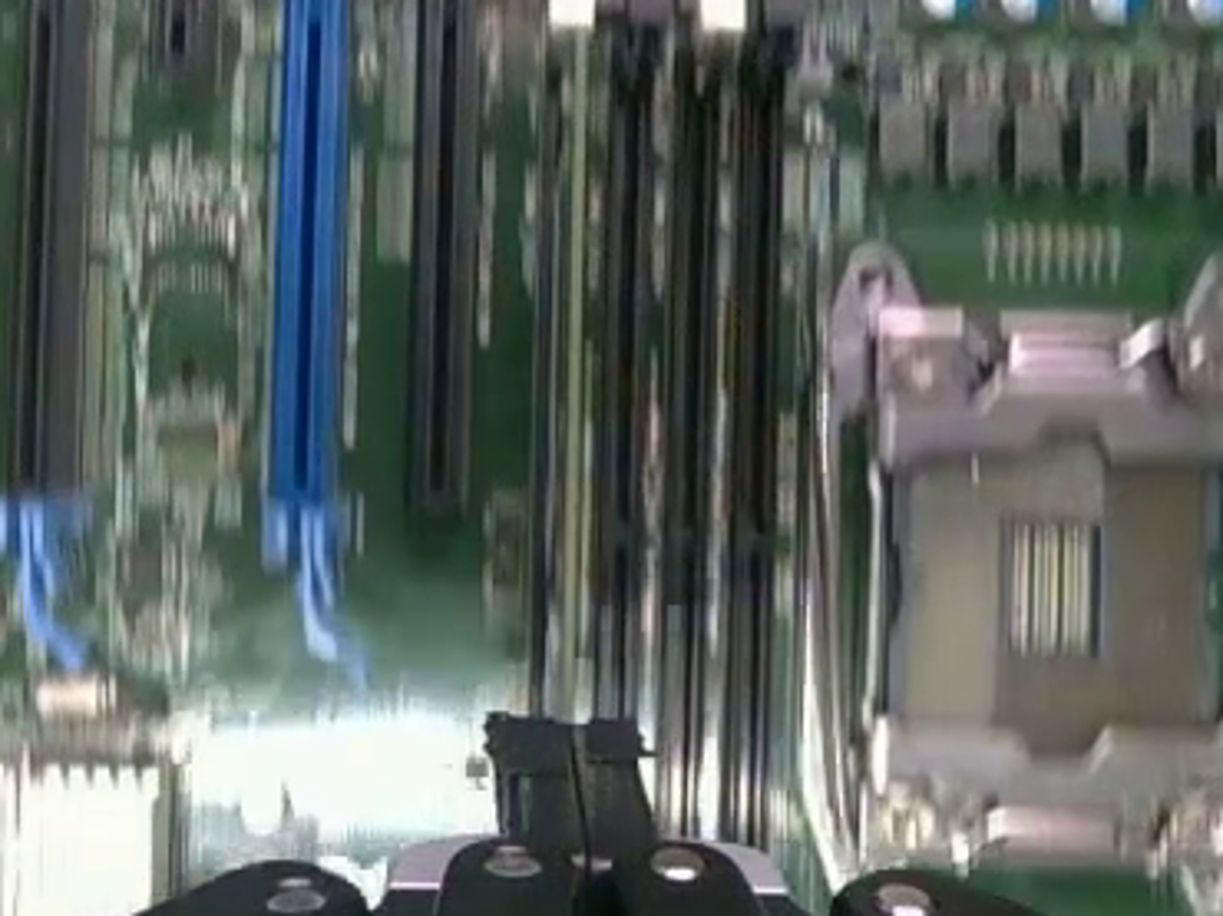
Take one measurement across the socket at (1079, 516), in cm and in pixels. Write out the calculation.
Physical span ≈ 8.5 cm
Edge pixels: (1064, 311), (1106, 868)
Span in the image = √((1106 - 1064)² + (868 - 311)²) = 559 px
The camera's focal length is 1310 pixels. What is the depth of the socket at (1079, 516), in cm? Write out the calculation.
Distance = focal length · physical span / span in the image = 1310 · 8.5 / 559 = 19.9 cm
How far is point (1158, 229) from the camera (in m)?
0.20
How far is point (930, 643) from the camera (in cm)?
19.9
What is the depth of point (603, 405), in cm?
20.2
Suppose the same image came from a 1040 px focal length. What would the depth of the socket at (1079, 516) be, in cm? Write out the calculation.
Distance = focal length · physical span / span in the image = 1040 · 8.5 / 559 = 15.8 cm
